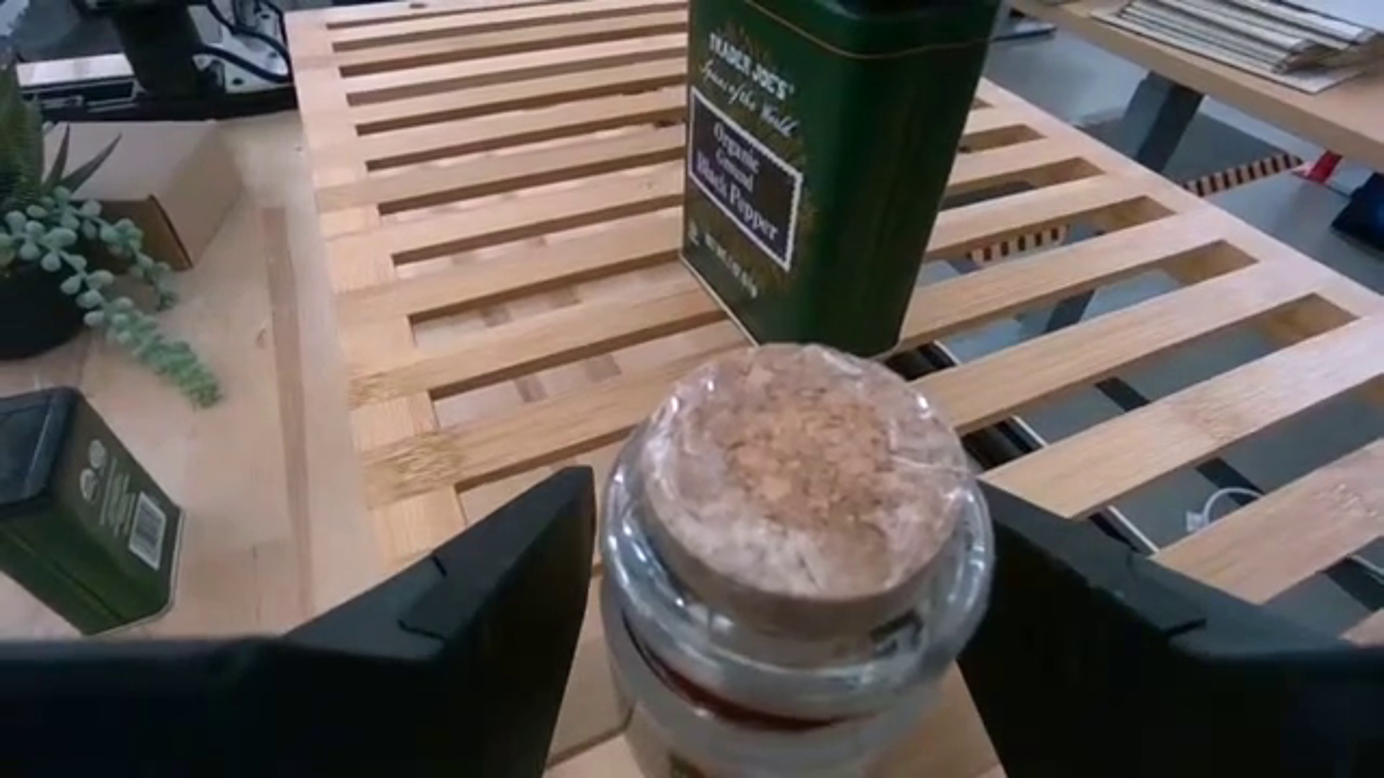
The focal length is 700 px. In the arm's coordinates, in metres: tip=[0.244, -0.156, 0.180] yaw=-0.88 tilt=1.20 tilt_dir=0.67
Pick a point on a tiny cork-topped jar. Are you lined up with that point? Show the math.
Tiny cork-topped jar: pixel (790, 452)
Where the gripper would land if lowered straight down: (747, 575)
Offset right in the picture ≈ -0.003 m
Offset up in the picture ≈ -0.022 m, after correcting for the viewing angle (in raw pixels, the point is above the landing spot)
Picture right, in the arm's axes = (cos(yaw), sin(yaw)) = (cos(-0.88), sin(-0.88)) = (0.637, -0.771)
Picture up, in the arm's axes = (-sin(yaw), cos(yaw)) = (0.771, 0.637)
Move = offset right · picture right + offset up · picture up = -0.003 · (0.637, -0.771) + (-0.022) · (0.771, 0.637) = (-0.019, -0.012) m
Goal = tip + move = (0.244, -0.156) + (-0.019, -0.012) = (0.225, -0.168) m
Length of the move = √((-0.019)² + (-0.012)²) = 0.022 m
Lined up (within 0.02 m)? 0.022 ≥ 0.02, so no
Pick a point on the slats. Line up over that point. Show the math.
Slats: pixel (1039, 344)
Where the gripper would land if lowered straight down: (747, 575)
Offset right in the picture ≈ 0.074 m
Offset up in the picture ≈ 0.065 m
Picture right, in the arm's axes = (cos(yaw), sin(yaw)) = (cos(-0.88), sin(-0.88)) = (0.637, -0.771)
Picture up, in the arm's axes = (-sin(yaw), cos(yaw)) = (0.771, 0.637)
Move = offset right · picture right + offset up · picture up = 0.074 · (0.637, -0.771) + 0.065 · (0.771, 0.637) = (0.097, -0.016) m
Goal = tip + move = (0.244, -0.156) + (0.097, -0.016) = (0.341, -0.172) m
Length of the move = √(0.097² + (-0.016)²) = 0.098 m
Lined up before the move (within 0.02 m)? 0.098 ≥ 0.02, so no
